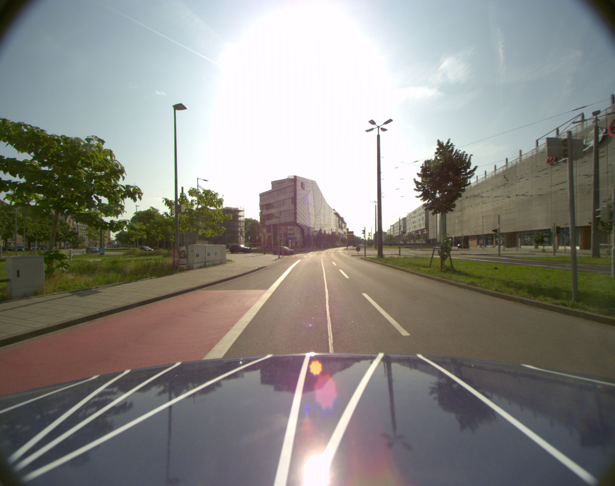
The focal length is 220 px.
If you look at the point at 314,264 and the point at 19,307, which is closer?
the point at 19,307

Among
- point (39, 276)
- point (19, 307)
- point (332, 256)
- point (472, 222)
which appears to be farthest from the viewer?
point (472, 222)

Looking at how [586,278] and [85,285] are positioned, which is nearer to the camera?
[85,285]

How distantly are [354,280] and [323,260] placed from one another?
12110mm

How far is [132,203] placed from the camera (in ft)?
29.6

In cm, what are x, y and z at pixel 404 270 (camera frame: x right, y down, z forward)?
(491, 130, 1108)

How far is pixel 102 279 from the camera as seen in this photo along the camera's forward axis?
28.3 feet

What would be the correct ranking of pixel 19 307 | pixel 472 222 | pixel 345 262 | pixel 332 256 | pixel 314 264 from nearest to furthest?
1. pixel 19 307
2. pixel 314 264
3. pixel 345 262
4. pixel 332 256
5. pixel 472 222

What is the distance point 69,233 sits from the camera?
76.9 metres

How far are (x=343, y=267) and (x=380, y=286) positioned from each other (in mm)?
6906

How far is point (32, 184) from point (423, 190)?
48.3 ft

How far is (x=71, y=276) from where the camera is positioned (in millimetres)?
9411

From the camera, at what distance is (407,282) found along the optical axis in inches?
328

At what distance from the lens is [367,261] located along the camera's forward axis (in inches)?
734

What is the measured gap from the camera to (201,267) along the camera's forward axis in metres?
13.0

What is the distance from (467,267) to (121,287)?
17.5m

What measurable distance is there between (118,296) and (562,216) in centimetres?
6865

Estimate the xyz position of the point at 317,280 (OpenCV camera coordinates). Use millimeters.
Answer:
(410, 1608, 9806)

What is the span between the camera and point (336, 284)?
864 cm

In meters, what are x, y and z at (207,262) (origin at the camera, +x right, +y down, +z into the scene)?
(-6.41, 1.07, 13.60)

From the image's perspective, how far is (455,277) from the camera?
8.75 m

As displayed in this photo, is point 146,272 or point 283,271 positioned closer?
point 146,272

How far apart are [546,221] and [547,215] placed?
4.27ft
